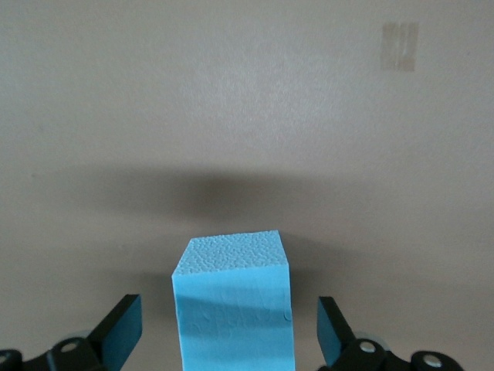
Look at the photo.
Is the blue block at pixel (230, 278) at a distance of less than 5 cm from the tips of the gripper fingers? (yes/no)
Yes
